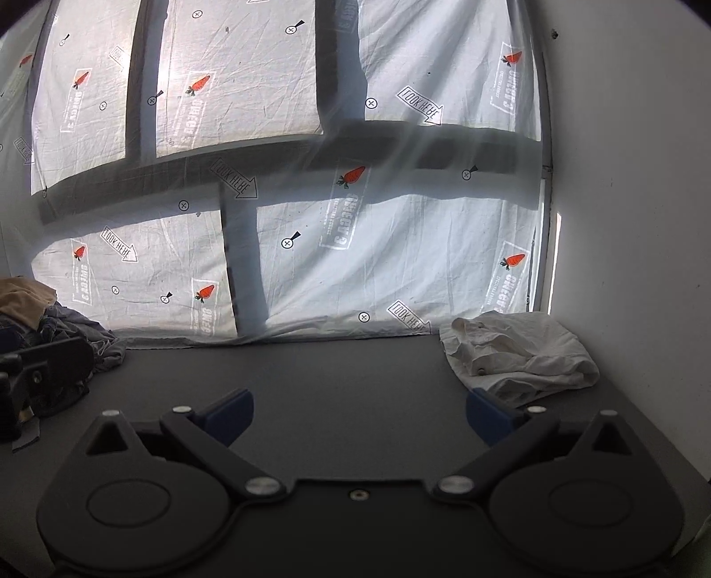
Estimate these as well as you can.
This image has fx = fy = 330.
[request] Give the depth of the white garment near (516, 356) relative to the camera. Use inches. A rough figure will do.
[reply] 24
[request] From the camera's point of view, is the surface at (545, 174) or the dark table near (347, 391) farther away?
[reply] surface at (545, 174)
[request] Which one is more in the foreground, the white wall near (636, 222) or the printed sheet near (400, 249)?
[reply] white wall
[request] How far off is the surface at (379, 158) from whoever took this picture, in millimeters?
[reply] 719
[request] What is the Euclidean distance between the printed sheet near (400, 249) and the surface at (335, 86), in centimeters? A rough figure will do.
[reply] 44
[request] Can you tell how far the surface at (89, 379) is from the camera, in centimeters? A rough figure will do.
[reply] 64
